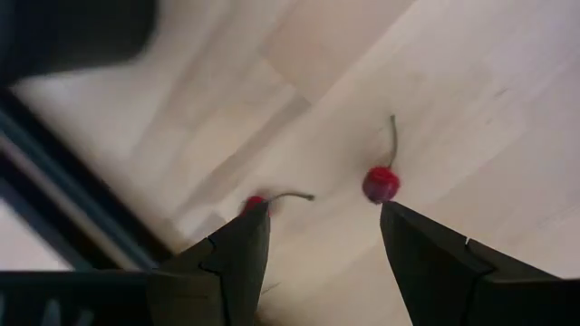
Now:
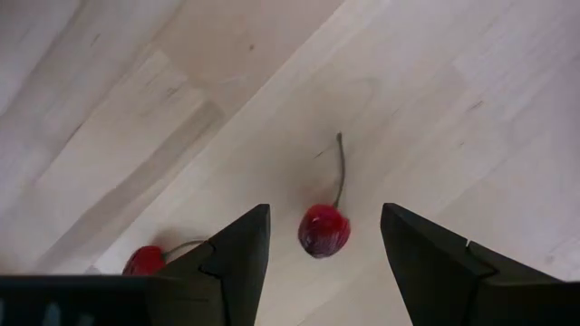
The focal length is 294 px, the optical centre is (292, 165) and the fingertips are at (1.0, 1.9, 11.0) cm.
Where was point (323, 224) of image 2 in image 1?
[379, 180]
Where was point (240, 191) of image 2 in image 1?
[317, 159]
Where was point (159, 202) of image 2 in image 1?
[261, 165]
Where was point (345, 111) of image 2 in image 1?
[398, 97]
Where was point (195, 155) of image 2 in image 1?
[286, 133]
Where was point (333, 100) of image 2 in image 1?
[388, 91]
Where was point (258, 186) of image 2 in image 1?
[330, 155]
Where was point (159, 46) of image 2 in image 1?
[264, 57]
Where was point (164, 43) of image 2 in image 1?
[268, 55]
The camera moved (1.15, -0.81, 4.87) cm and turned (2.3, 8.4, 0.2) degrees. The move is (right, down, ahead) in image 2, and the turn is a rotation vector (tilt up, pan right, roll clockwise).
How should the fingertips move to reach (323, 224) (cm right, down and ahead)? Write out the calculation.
Match in image 1: (379, 180)
Lens distortion: small
Without the rotation = (379, 180) rotated by (-2.3, -8.4, -0.2) degrees = (334, 191)
Disparity in y = 191 - 224 = -33 px
Pixels from centre = 191 - 165 = 26 px
Depth = (focal length · move down - pixels from centre · move ahead) / disparity = (294 · (-0.81) - 26 · 4.87) / (-33) = (-238.14 - 126.62) / (-33) = -364.76 / (-33) = 11.1 cm
Right of the camera = (x - centre x) · depth / focal length = (323 - 292) · 11.1 / 294 = 1.2 cm
Down from the camera = (y - centre y) · depth / focal length = (224 - 165) · 11.1 / 294 = 2.2 cm
Offset = (right, down, depth) - fingertips = (1.2, 2.2, 11.1) - (1.0, 1.9, 11.0) = (0.2, 0.3, 0.1) cm
Between the fingers? yes
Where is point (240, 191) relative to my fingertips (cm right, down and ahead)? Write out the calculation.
Match in image 1: (317, 159)
Lens distortion: small
Without the rotation = (317, 159) rotated by (-2.3, -8.4, -0.2) degrees = (274, 171)
Disparity in x = 274 - 240 = 34 px
Pixels from centre = 274 - 292 = -18 px
Depth = (focal length · move right - pixels from centre · move ahead) / disparity = (294 · 1.15 - (-18) · 4.87) / 34 = (338.1 - (-87.66)) / 34 = 425.76 / 34 = 12.5 cm
Right of the camera = (x - centre x) · depth / focal length = (240 - 292) · 12.5 / 294 = -2.2 cm
Down from the camera = (y - centre y) · depth / focal length = (191 - 165) · 12.5 / 294 = 1.1 cm
Offset = (right, down, depth) - fingertips = (-2.2, 1.1, 12.5) - (1.0, 1.9, 11.0) = (-3.2, -0.8, 1.5) cm
Between the fingers? no
